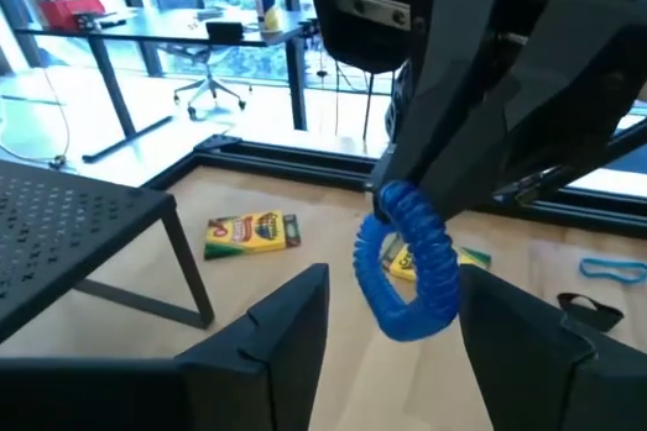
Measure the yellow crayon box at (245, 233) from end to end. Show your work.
Real span ~ 11.5 cm
Opposite edges: (206, 239), (298, 227)
Span in the image = sqrt((298 - 206)**2 + (239 - 227)**2) = 93 px
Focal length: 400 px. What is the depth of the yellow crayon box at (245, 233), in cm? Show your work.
Depth = focal length * real span / span in the image = 400 * 11.5 / 93 = 49.5 cm
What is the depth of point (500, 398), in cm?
8.1
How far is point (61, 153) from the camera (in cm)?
252.5
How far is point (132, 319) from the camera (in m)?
0.41
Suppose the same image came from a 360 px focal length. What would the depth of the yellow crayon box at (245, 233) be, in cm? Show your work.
Depth = focal length * real span / span in the image = 360 * 11.5 / 93 = 44.5 cm
